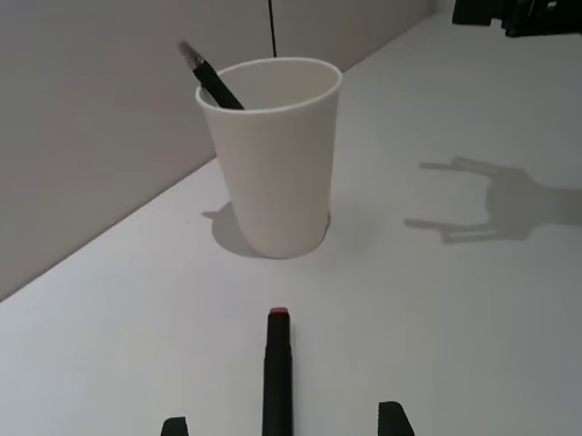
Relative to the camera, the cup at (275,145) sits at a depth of 10 inches.
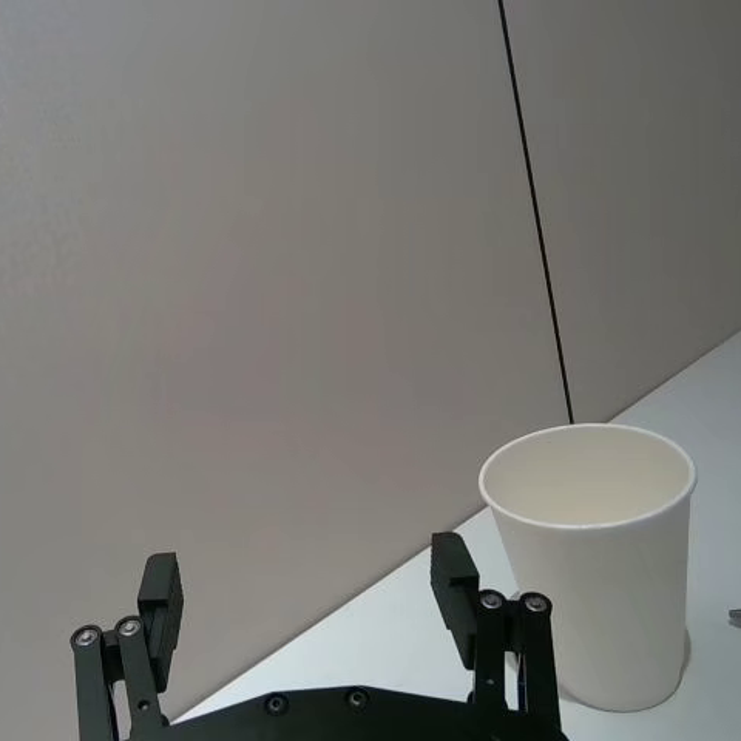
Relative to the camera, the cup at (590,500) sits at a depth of 13 inches.
